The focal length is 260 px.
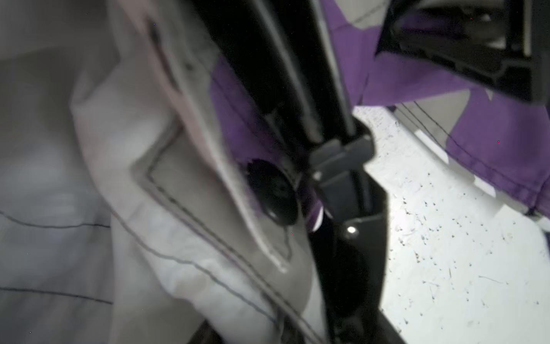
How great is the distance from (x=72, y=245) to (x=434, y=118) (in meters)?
0.203

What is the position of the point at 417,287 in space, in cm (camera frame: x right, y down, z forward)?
(9.0, 6.8, 15.6)

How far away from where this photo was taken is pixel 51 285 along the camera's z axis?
0.410 feet

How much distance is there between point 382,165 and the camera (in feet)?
0.507

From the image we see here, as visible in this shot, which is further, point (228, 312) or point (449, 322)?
point (449, 322)

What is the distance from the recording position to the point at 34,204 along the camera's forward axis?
12.2 centimetres

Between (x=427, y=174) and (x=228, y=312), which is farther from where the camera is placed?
(x=427, y=174)

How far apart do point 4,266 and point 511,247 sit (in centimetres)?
28.5

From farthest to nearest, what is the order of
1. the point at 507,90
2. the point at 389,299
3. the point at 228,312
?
the point at 389,299 → the point at 507,90 → the point at 228,312

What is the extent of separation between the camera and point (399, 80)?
13.6 centimetres

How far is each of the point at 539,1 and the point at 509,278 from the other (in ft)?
0.575

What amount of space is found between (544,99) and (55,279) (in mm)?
209

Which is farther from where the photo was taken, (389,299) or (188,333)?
(389,299)

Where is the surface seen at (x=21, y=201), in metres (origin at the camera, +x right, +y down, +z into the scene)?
(-0.109, 0.012, 0.121)

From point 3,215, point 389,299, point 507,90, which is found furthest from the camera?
point 389,299

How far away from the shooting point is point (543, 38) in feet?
0.239

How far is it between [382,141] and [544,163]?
0.109 m

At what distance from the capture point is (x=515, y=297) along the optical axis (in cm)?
16.8

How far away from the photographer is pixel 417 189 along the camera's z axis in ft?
0.519

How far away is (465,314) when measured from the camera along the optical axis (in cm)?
16.1

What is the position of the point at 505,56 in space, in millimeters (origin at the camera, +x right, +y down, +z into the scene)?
(82, -39, 87)

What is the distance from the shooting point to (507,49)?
0.281 feet

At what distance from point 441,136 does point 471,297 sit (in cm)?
10.2
